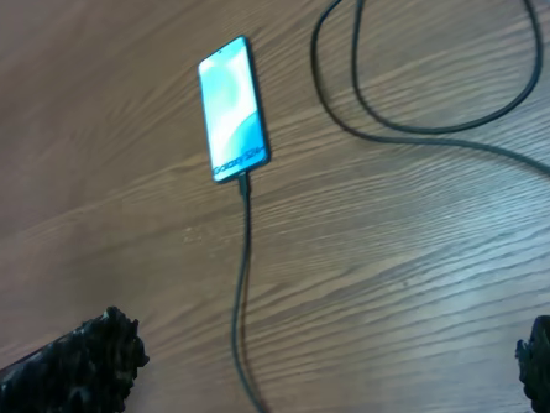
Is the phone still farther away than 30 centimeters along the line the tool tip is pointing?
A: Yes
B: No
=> A
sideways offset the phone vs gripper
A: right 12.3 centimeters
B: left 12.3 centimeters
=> B
